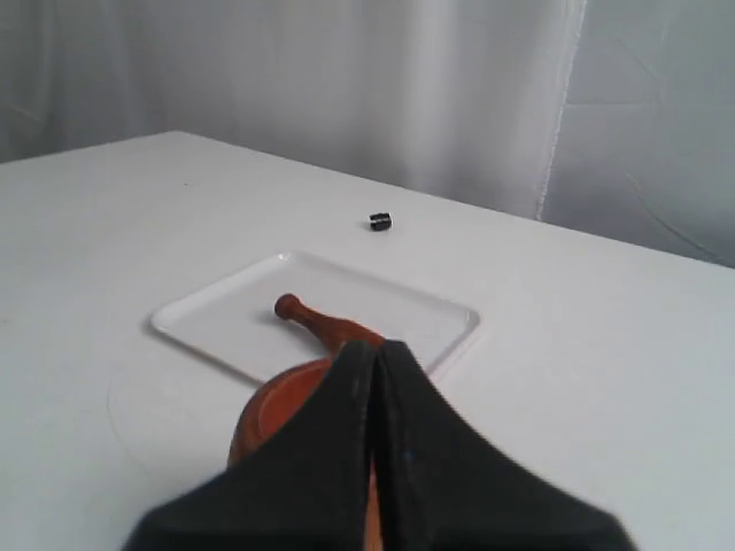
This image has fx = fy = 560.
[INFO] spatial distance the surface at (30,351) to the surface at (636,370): 51.1 centimeters.
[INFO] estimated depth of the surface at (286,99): 103.1 centimeters.
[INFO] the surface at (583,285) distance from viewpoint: 60.3 centimeters.
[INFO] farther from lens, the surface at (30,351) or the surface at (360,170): The surface at (360,170).
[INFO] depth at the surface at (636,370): 47.2 centimeters.
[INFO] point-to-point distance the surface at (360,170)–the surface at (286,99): 19.3 centimeters.
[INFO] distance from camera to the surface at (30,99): 163.0 centimeters.
